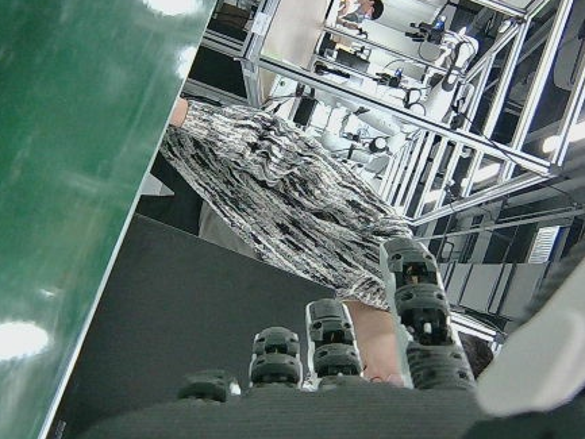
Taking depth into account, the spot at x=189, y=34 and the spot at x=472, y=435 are 216 mm apart.
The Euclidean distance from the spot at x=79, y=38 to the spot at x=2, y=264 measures 63 mm.
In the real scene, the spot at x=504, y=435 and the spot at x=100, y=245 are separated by 201 mm, point to point.
